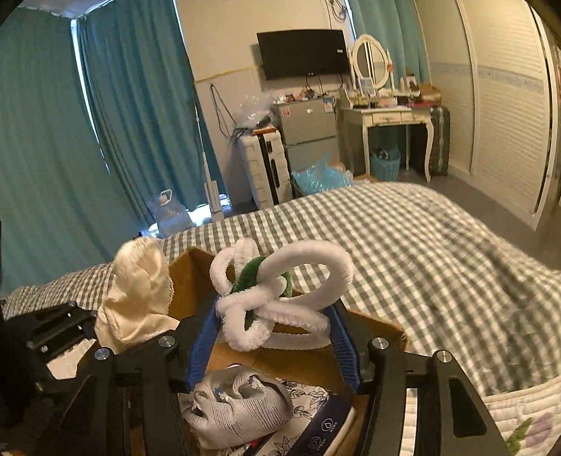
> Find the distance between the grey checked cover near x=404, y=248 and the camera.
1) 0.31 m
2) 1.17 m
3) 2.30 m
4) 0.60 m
1)
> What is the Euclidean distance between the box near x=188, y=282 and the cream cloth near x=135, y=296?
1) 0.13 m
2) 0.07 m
1)
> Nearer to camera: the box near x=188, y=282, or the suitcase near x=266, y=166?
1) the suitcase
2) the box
2)
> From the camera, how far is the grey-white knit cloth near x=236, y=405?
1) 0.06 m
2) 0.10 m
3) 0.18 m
2)
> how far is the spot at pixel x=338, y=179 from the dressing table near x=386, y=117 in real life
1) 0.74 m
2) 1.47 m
1)
